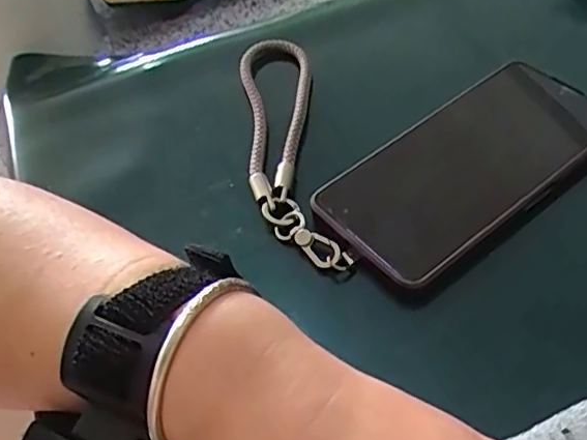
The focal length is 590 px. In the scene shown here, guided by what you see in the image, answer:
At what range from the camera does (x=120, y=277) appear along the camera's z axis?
207 mm

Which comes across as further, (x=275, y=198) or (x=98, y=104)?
(x=98, y=104)

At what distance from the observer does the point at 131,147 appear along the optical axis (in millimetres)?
363

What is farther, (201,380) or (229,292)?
(229,292)

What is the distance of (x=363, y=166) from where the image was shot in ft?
1.049

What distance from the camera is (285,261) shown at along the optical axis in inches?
11.75

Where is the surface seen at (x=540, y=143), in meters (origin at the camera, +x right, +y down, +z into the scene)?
(0.130, -0.040, 0.309)

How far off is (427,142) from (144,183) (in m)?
0.162

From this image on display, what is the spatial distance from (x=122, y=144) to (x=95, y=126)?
0.100 feet

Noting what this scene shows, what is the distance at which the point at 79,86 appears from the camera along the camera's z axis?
415 mm

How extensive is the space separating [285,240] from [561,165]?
0.148 m

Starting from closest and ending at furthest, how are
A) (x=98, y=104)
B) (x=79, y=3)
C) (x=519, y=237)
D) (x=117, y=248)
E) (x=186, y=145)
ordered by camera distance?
(x=117, y=248) < (x=519, y=237) < (x=186, y=145) < (x=98, y=104) < (x=79, y=3)

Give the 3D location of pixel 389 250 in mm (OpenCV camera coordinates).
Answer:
(46, 14, 281)

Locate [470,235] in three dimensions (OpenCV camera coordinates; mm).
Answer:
(85, 7, 282)

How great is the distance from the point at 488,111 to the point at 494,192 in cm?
6.1

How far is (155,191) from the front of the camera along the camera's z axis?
340 millimetres

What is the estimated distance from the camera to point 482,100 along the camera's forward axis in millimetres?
339

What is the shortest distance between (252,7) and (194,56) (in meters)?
0.130

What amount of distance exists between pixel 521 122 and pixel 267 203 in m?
0.144

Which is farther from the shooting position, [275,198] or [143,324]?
[275,198]

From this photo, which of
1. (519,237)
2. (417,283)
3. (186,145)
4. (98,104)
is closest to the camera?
(417,283)

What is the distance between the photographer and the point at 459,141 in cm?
31.8

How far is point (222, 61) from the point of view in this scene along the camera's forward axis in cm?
41.9
